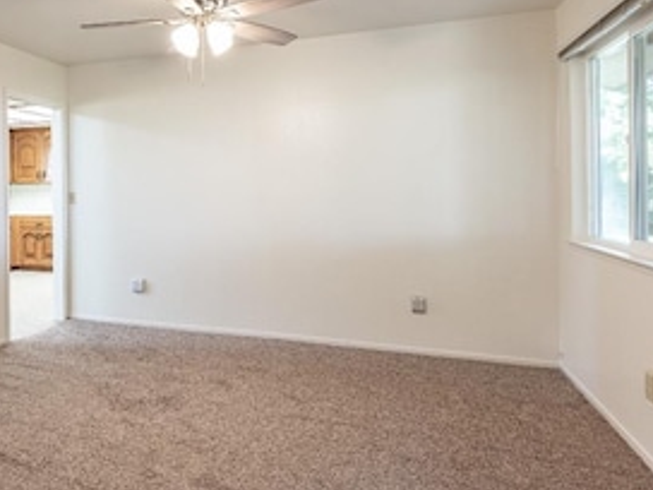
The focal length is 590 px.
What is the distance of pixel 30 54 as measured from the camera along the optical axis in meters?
4.18

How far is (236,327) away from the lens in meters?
4.75

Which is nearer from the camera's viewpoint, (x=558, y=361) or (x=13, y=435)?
(x=13, y=435)

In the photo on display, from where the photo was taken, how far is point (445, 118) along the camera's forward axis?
4326 mm

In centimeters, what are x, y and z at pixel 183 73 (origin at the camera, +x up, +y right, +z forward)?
(139, -116, 458)

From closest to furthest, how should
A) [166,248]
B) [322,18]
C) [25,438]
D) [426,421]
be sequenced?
[25,438] → [426,421] → [322,18] → [166,248]

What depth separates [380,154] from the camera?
4424 millimetres

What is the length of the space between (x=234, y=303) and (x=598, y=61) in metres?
2.84

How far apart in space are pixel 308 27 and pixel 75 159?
2.30 m

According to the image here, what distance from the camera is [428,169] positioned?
14.4 ft

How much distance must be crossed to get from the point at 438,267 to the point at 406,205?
18.5 inches

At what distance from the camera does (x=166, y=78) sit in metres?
4.61

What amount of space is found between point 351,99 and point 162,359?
2.28 meters

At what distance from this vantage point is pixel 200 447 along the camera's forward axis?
8.83 ft

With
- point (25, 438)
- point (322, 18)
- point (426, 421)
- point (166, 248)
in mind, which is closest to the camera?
point (25, 438)

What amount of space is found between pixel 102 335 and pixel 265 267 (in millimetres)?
1395

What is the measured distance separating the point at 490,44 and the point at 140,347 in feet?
10.4

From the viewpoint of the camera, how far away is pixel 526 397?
3742mm

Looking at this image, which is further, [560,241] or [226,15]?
[560,241]

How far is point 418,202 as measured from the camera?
442 cm

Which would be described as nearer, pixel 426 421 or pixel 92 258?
pixel 426 421

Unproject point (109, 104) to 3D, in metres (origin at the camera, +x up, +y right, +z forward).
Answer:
(1.20, -1.85, 4.70)

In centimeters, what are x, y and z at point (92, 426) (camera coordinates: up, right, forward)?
(-89, -115, 279)
